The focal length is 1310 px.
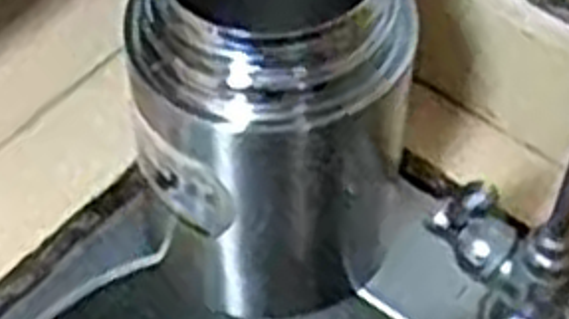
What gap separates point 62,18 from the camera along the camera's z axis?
66.8 cm

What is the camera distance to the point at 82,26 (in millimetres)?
663

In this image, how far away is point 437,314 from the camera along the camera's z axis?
0.587 meters

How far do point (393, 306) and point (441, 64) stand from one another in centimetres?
11.7

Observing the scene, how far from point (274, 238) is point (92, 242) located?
0.091 metres

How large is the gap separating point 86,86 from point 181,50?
0.553 ft

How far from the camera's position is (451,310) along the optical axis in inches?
23.05

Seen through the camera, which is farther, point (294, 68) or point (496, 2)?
point (496, 2)

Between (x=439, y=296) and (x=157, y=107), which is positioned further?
(x=439, y=296)

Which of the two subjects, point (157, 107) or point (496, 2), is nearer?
point (157, 107)

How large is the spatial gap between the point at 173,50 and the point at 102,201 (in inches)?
5.57

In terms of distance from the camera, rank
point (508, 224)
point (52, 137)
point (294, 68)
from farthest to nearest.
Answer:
point (52, 137) → point (508, 224) → point (294, 68)

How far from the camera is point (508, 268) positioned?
548 millimetres

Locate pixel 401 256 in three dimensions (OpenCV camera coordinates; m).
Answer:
(0.052, 0.044, 0.590)

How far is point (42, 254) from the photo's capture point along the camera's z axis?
588mm

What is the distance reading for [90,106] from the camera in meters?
0.634

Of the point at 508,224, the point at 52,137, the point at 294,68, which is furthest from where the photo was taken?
the point at 52,137

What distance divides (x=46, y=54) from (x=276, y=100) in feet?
0.677

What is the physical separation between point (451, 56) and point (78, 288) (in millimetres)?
204

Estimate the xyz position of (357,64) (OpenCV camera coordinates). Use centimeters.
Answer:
(2.7, -3.5, 48.1)

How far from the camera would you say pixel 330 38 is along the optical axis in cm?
47.2

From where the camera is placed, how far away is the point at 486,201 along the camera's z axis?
0.521 meters

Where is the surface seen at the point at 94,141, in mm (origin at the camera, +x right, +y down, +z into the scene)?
(-91, -9, 619)
